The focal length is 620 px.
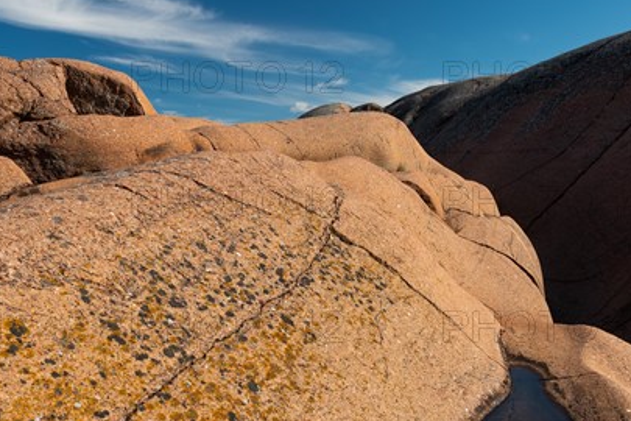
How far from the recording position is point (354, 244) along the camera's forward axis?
5.79m

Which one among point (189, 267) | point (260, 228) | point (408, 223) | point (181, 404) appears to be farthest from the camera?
point (408, 223)

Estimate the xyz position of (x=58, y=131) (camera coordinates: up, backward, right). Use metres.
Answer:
(0.99, -7.71, -3.25)

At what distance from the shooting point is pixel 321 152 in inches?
399

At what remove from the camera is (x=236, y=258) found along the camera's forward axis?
186 inches

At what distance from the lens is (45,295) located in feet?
11.6

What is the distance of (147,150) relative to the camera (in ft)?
26.3

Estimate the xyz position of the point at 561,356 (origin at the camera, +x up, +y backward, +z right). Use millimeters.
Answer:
(-1597, -6809, 2685)

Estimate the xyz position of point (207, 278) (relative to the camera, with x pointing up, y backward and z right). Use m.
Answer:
(-0.49, -4.37, -0.77)

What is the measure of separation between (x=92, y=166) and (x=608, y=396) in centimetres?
627

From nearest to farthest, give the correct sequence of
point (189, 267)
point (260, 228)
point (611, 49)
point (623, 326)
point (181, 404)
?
1. point (181, 404)
2. point (189, 267)
3. point (260, 228)
4. point (623, 326)
5. point (611, 49)

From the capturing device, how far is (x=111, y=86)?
8839 millimetres

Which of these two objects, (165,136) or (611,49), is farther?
(611,49)

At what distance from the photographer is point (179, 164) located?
5518 millimetres

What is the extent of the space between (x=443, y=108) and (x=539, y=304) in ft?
88.2

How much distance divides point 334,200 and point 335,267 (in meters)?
1.07

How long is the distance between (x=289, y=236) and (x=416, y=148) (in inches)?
292

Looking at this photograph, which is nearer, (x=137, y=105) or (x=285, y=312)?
(x=285, y=312)

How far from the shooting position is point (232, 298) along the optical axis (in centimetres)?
436

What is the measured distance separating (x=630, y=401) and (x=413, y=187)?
4778mm

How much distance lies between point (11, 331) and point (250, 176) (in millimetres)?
2902

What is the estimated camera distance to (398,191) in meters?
8.22

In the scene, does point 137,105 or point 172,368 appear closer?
point 172,368
